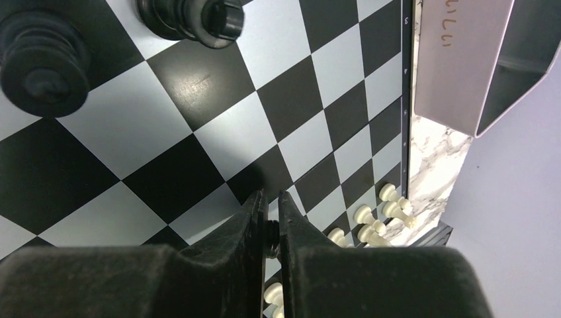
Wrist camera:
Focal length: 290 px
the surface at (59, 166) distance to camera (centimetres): 9.2
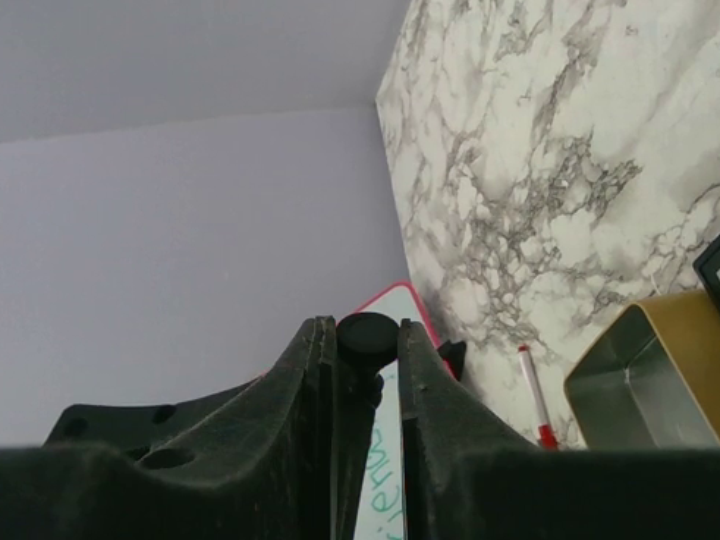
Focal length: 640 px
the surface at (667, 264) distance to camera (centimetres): 37.2
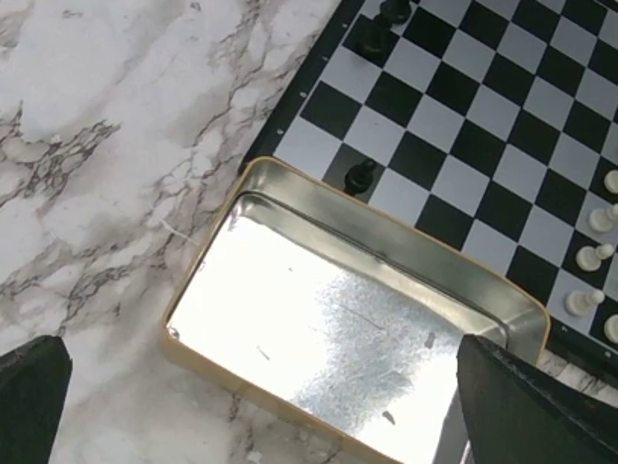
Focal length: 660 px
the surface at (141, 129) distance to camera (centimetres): 40.1
